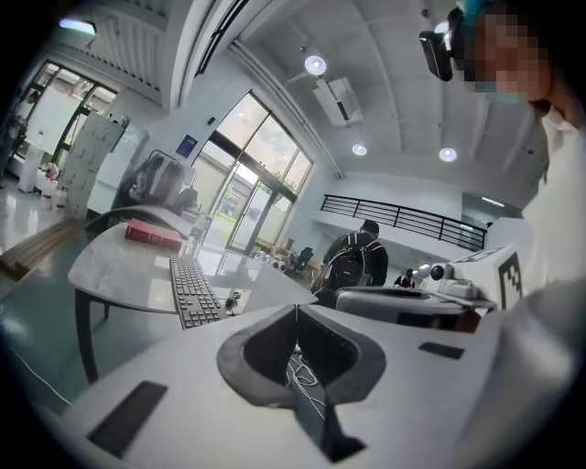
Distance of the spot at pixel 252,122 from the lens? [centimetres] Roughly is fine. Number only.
330

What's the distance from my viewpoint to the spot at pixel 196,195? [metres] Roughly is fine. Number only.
2.50

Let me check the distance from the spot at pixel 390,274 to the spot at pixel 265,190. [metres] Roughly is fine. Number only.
5.31

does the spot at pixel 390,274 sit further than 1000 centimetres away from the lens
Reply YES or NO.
NO

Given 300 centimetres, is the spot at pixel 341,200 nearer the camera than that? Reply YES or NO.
NO

